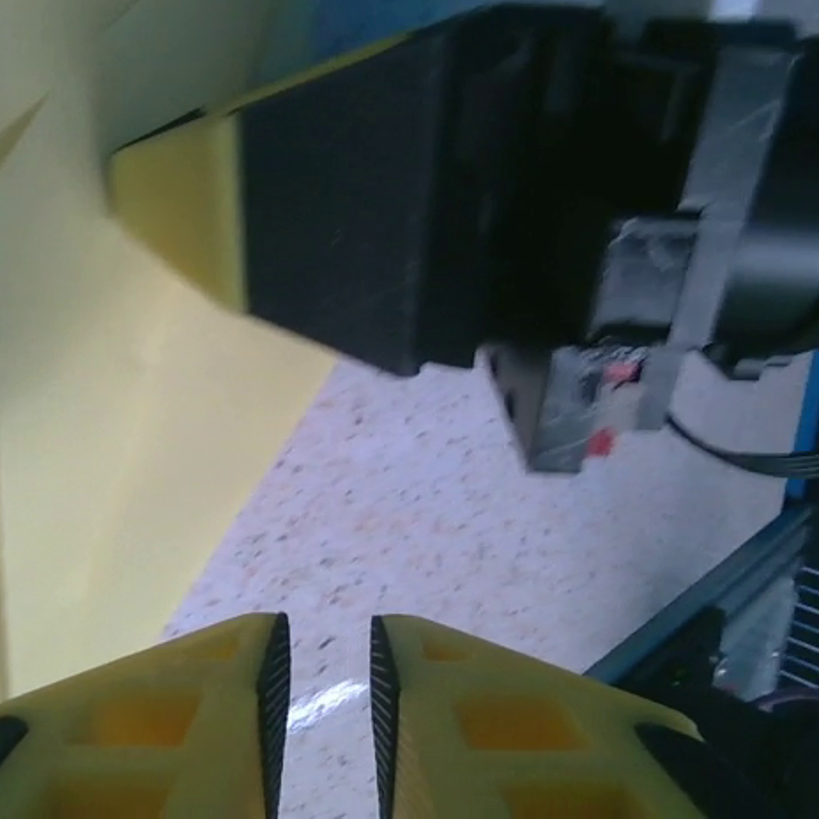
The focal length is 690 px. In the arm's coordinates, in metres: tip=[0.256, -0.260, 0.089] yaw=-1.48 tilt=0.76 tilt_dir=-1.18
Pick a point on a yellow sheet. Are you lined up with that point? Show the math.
Yellow sheet: at (121, 411)
Where the gripper would land if it went straight down: (83, 476)
Offset right in the picture ≈ 0.009 m
Offset up in the picture ≈ 0.013 m
Picture right, in the arm's axes = (cos(yaw), sin(yaw)) = (cos(-1.48), sin(-1.48)) = (0.091, -0.996)
Picture up, in the arm's axes = (-sin(yaw), cos(yaw)) = (0.996, 0.091)
Move = offset right * picture right + offset up * picture up = 0.009 * (0.091, -0.996) + 0.013 * (0.996, 0.091) = (0.014, -0.008) m
Target = tip + move = (0.256, -0.260) + (0.014, -0.008) = (0.270, -0.268) m
Length of the move = sqrt(0.014^2 + (-0.008)^2) = 0.016 m
Lined up (within 0.02 m)? 0.016 < 0.02, so yes
